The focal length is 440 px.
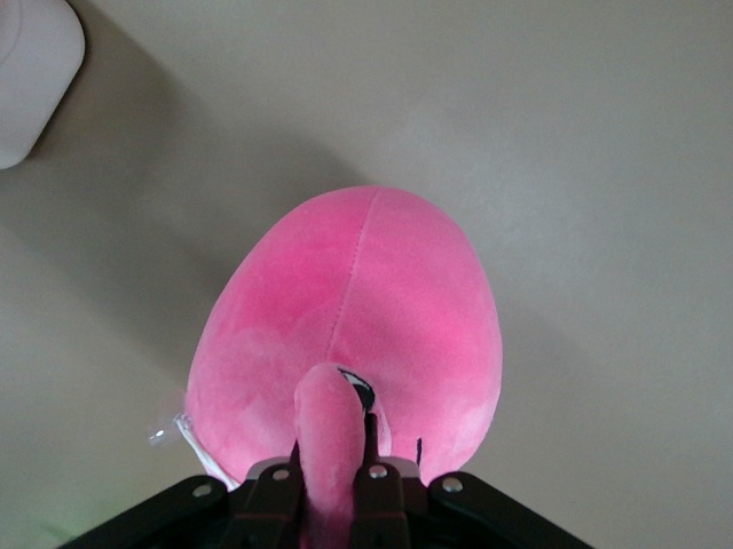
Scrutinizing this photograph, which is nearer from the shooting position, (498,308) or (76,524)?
(498,308)

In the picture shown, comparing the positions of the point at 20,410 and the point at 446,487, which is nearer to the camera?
the point at 446,487

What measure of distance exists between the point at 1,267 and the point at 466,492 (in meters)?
0.61

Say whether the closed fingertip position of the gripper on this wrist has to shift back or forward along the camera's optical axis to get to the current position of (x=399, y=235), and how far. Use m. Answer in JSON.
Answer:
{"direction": "forward", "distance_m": 0.038}

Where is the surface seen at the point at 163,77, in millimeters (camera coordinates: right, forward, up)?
(-209, 446, 202)

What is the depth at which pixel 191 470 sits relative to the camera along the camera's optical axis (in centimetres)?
53.8

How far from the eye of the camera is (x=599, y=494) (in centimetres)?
48.8

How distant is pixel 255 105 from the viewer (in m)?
0.44

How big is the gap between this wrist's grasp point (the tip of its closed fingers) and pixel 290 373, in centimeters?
3.1

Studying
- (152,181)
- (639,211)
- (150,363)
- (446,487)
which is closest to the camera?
(446,487)

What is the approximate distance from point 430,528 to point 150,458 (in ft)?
1.78

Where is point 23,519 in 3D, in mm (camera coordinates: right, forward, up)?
(-455, 581, -321)

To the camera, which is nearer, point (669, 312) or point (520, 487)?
point (669, 312)

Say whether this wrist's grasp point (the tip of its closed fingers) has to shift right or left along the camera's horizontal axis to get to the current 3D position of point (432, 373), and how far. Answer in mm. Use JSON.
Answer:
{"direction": "right", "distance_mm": 36}

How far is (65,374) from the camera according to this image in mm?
529

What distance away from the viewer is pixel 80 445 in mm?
548

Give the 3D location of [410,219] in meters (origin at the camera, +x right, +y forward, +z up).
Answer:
(0.020, 0.210, 0.027)

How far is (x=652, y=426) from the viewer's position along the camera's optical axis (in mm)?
466

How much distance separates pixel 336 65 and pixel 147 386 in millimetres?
417

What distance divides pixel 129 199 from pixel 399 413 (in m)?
0.43

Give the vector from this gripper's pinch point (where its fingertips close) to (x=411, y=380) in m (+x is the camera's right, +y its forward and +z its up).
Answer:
(0.028, 0.012, 0.019)

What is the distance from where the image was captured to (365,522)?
0.296ft

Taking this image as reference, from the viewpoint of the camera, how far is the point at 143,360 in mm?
514

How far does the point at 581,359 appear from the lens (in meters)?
0.46

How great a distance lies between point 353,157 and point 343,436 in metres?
0.36

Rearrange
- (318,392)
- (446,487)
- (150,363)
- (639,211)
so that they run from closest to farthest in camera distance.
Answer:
(446,487)
(318,392)
(639,211)
(150,363)

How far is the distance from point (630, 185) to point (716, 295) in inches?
5.54
